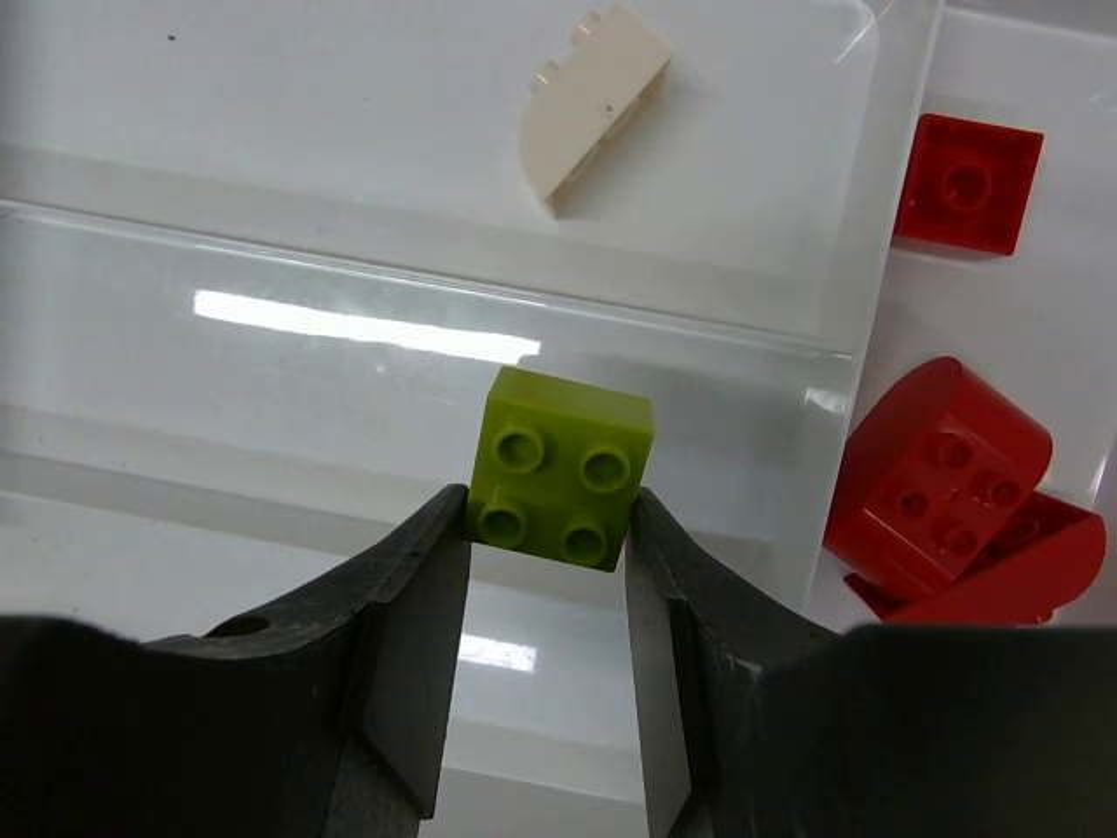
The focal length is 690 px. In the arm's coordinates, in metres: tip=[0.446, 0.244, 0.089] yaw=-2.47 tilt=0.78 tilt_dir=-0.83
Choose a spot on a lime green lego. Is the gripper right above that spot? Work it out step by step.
Lime green lego: at (562, 465)
Where the gripper would land: (547, 501)
Gap right in the image ~ 0.005 m
Gap up in the image ~ 0.011 m
Image right, in the arm's axes = (cos(yaw), sin(yaw)) = (cos(-2.47), sin(-2.47)) = (-0.783, -0.622)
Image up, in the arm's axes = (-sin(yaw), cos(yaw)) = (0.622, -0.783)
Move = gap right * image right + gap up * image up = 0.005 * (-0.783, -0.622) + 0.011 * (0.622, -0.783) = (0.003, -0.012) m
New position = tip + move = (0.446, 0.244) + (0.003, -0.012) = (0.449, 0.232) m
Distance to move = sqrt(0.003**2 + (-0.012)**2) = 0.012 m
Lined up (within 0.02 m)? 0.012 < 0.02, so yes
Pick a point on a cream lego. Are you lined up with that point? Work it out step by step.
Cream lego: at (594, 105)
Where the gripper would land: (547, 501)
Gap right in the image ~ 0.008 m
Gap up in the image ~ 0.093 m
Image right, in the arm's axes = (cos(yaw), sin(yaw)) = (cos(-2.47), sin(-2.47)) = (-0.783, -0.622)
Image up, in the arm's axes = (-sin(yaw), cos(yaw)) = (0.622, -0.783)
Move = gap right * image right + gap up * image up = 0.008 * (-0.783, -0.622) + 0.093 * (0.622, -0.783) = (0.052, -0.078) m
New position = tip + move = (0.446, 0.244) + (0.052, -0.078) = (0.498, 0.166) m
Distance to move = sqrt(0.052**2 + (-0.078)**2) = 0.094 m
Lined up (within 0.02 m)? 0.094 >= 0.02, so no
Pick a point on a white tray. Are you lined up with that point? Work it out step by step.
White tray: at (437, 280)
Where the gripper would land: (547, 501)
Gap right in the image ~ -0.040 m
Gap up in the image ~ 0.054 m
Image right, in the arm's axes = (cos(yaw), sin(yaw)) = (cos(-2.47), sin(-2.47)) = (-0.783, -0.622)
Image up, in the arm's axes = (-sin(yaw), cos(yaw)) = (0.622, -0.783)
Move = gap right * image right + gap up * image up = -0.040 * (-0.783, -0.622) + 0.054 * (0.622, -0.783) = (0.065, -0.017) m
New position = tip + move = (0.446, 0.244) + (0.065, -0.017) = (0.511, 0.227) m
Distance to move = sqrt(0.065**2 + (-0.017)**2) = 0.067 m
Lined up (within 0.02 m)? 0.067 >= 0.02, so no
